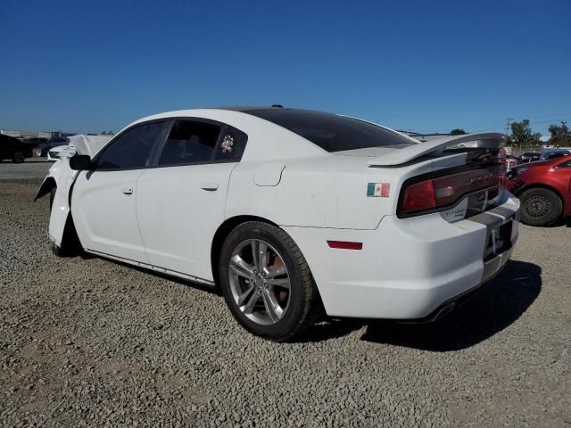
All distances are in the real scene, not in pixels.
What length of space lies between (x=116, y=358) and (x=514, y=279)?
3.39 m

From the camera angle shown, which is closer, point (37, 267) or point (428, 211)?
point (428, 211)

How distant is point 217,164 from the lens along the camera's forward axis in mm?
3100

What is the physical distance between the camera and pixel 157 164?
139 inches

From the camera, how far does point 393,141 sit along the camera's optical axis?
349 centimetres

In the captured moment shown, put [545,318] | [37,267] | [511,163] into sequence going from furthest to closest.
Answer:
1. [511,163]
2. [37,267]
3. [545,318]

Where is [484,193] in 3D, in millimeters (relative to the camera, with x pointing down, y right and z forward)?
(-132, 1246, 2834)

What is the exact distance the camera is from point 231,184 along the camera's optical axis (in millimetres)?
2895

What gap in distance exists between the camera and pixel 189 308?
11.2ft

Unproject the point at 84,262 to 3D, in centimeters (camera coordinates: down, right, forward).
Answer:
(49, -204, 459)

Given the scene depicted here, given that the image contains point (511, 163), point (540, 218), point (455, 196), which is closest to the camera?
point (455, 196)

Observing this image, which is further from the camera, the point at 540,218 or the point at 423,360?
the point at 540,218

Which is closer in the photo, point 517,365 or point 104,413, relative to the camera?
point 104,413

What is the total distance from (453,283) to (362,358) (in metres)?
0.70

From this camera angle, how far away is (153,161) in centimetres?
359

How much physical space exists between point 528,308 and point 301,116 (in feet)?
7.42

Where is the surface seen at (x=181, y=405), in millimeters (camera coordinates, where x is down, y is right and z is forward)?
(939, -510, 2215)

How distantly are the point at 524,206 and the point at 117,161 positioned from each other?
6387mm

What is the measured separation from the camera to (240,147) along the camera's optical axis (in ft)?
9.96

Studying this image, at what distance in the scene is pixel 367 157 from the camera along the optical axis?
263 cm

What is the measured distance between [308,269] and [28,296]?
2452 millimetres

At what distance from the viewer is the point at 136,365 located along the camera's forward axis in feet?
8.50

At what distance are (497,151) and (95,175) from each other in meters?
3.34
